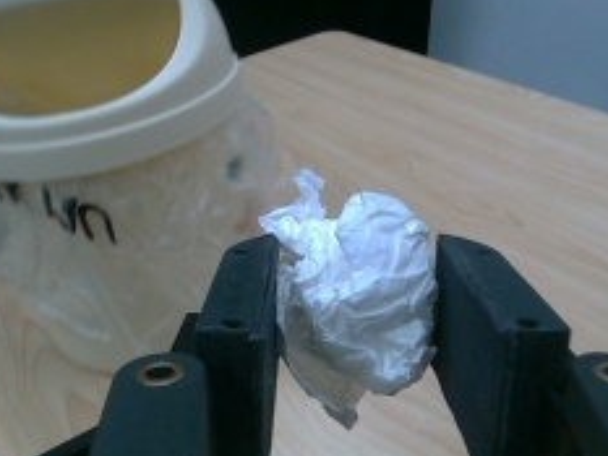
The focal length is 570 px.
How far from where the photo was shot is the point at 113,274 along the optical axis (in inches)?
9.23

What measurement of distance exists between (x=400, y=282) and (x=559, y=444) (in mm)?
33

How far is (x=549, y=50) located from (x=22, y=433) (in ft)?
5.40

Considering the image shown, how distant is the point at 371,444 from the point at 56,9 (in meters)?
0.22

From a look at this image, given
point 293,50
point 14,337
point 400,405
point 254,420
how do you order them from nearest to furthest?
point 254,420, point 400,405, point 14,337, point 293,50

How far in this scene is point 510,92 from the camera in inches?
21.10

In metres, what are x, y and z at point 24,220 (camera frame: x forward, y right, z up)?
(0.230, -0.113, 0.003)

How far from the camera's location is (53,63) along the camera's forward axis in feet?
0.80

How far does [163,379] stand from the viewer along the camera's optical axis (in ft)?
0.22

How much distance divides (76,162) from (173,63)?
0.05 m

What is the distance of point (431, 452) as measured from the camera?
0.799 feet

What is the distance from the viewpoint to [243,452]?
0.07 m

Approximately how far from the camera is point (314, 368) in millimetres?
96

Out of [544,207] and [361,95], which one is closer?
[544,207]

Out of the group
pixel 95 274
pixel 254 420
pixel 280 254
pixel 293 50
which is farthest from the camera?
pixel 293 50

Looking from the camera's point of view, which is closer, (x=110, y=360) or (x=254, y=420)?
(x=254, y=420)

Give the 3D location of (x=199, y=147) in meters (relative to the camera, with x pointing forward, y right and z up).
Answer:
(0.236, -0.043, 0.033)

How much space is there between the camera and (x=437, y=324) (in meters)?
0.10

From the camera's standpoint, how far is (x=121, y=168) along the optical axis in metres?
0.22

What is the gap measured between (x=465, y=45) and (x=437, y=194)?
1.53 meters

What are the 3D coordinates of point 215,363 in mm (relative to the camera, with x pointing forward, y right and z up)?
(73, -11, -18)

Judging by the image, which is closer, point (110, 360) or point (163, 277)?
point (163, 277)

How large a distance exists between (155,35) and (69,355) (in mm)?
171
